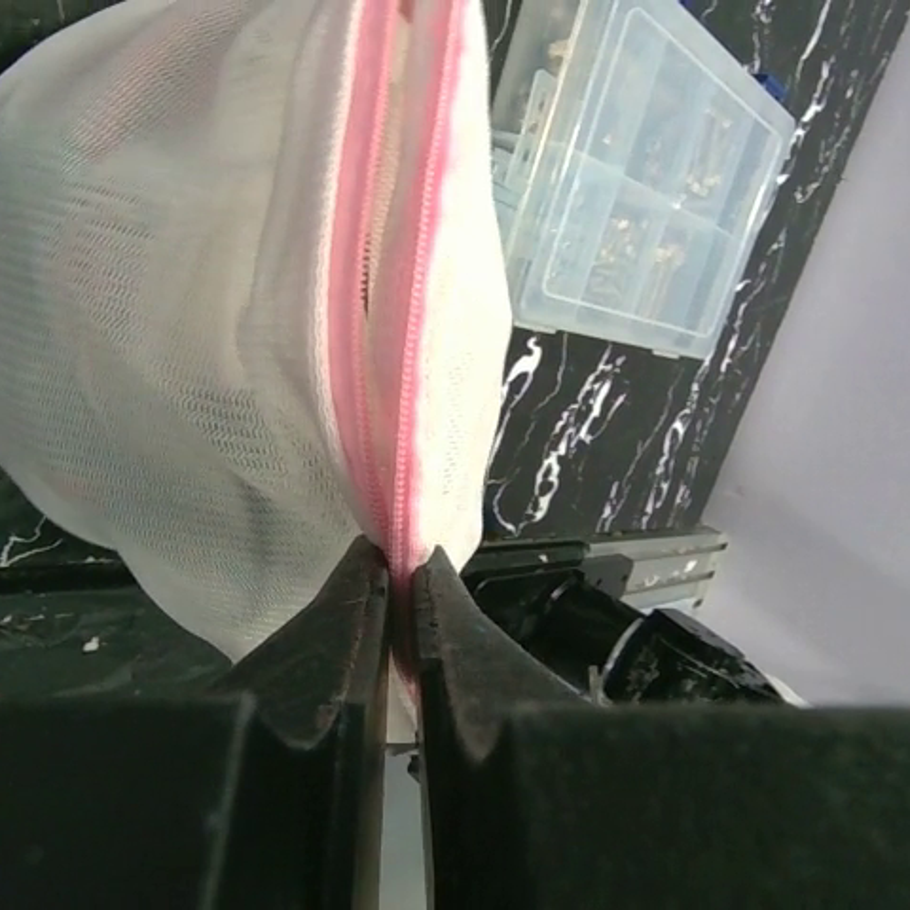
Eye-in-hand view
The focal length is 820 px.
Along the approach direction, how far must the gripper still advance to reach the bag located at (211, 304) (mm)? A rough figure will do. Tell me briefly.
About 38 millimetres.
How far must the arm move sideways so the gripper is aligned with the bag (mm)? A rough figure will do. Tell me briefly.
35 millimetres left.
